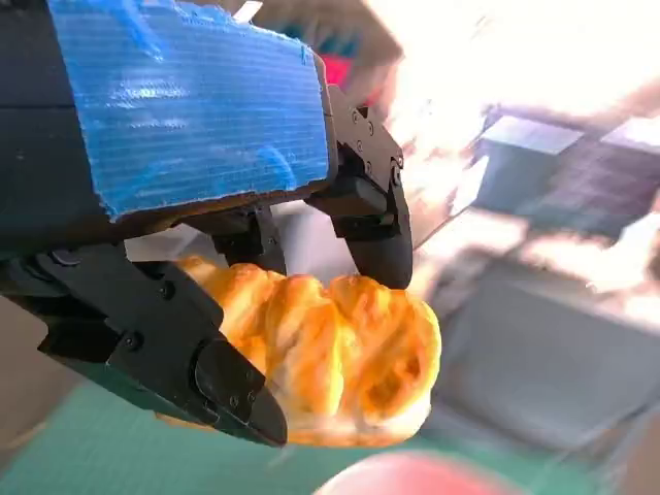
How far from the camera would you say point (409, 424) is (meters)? 0.108m.
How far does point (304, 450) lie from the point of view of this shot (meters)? 0.388m.
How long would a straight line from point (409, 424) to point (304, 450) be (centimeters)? 31.9cm.
